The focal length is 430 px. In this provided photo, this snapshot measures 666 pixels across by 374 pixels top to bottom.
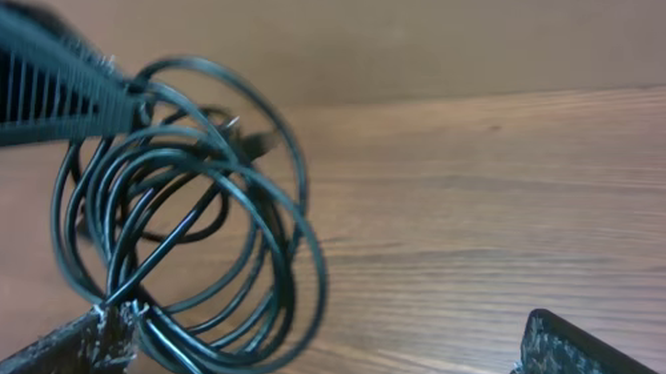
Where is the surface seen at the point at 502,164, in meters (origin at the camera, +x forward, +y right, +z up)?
(0.509, 0.200, 0.027)

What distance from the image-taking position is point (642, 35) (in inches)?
19.04

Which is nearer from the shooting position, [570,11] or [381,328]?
[381,328]

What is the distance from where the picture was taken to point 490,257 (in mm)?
435

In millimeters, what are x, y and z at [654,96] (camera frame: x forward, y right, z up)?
(509, 384, 108)

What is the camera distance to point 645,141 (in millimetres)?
472

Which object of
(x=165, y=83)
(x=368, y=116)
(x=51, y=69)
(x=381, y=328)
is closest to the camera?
(x=51, y=69)

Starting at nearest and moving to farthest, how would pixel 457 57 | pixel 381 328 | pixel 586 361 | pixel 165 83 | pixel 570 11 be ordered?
pixel 586 361 → pixel 381 328 → pixel 570 11 → pixel 457 57 → pixel 165 83

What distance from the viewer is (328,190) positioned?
1.855 feet

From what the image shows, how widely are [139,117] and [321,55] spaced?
478 millimetres

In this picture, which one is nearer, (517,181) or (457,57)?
(517,181)

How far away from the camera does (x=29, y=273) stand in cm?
63.5

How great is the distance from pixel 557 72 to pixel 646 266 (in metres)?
0.270

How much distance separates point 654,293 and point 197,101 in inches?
27.84

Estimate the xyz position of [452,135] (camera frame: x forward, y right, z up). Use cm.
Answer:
(56.7, 15.6, 6.9)

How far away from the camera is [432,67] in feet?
1.937

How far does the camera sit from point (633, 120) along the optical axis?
1.628 ft

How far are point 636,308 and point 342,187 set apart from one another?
328mm

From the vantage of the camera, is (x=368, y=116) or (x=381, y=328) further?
(x=368, y=116)

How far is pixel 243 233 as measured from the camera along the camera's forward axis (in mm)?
558

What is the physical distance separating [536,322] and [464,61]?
0.535 metres

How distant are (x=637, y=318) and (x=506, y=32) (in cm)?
34.5

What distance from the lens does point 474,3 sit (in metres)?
0.509
